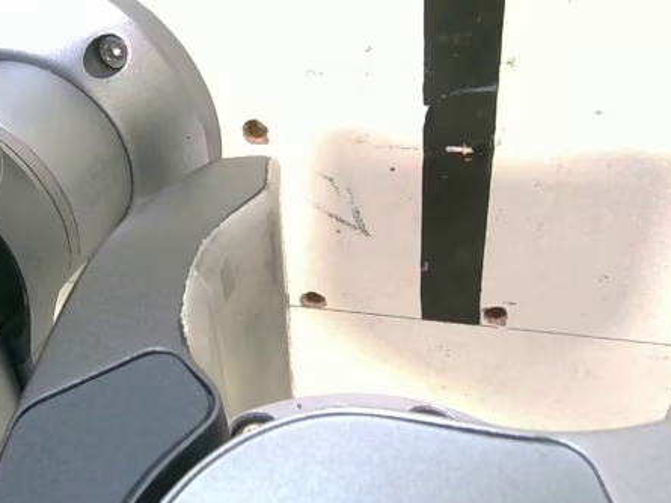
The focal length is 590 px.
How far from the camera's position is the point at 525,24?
153mm

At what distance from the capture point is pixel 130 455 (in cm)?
6.2

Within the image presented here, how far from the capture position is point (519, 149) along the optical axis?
0.173 meters

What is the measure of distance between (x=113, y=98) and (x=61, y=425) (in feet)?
0.396

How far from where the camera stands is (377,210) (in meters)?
0.194

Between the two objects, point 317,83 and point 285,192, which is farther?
point 285,192

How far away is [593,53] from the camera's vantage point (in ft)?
0.506

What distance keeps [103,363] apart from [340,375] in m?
0.180

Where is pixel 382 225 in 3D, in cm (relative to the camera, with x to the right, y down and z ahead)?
(1.5, -0.9, 19.7)

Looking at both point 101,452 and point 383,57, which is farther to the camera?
point 383,57

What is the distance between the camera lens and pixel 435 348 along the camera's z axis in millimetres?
226

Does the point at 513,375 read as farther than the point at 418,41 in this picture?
Yes

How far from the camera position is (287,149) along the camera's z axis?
18.7 cm

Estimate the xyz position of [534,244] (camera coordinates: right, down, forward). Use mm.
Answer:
(62, -2, 192)

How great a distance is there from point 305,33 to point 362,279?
0.291 ft

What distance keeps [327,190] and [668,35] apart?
100 mm

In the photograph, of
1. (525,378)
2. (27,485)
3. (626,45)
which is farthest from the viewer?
(525,378)

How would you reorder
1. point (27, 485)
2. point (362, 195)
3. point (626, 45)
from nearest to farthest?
point (27, 485) → point (626, 45) → point (362, 195)

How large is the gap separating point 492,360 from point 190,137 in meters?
0.135

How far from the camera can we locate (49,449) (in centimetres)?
6.3

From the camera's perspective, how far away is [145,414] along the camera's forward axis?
0.066m

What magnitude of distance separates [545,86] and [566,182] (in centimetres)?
3.1

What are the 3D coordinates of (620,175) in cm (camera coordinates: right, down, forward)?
(8.0, -2.2, 17.3)
